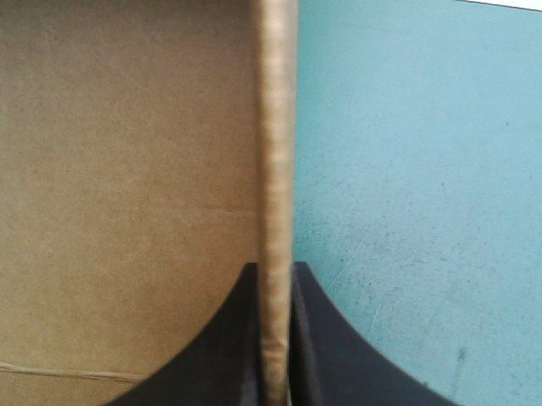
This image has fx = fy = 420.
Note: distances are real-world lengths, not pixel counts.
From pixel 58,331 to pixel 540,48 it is 19 inches.
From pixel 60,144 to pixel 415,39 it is 15 inches.
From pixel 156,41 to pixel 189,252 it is 3 inches.
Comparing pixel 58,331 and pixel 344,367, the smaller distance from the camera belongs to pixel 344,367.
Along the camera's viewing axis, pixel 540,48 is 17 inches out.
